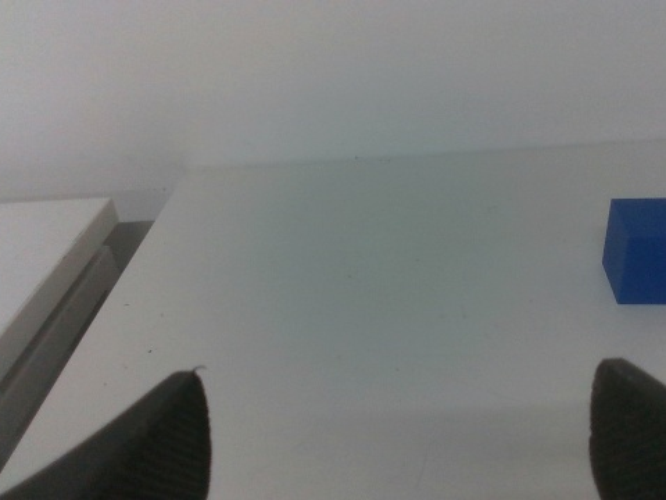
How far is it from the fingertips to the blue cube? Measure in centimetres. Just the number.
31.4

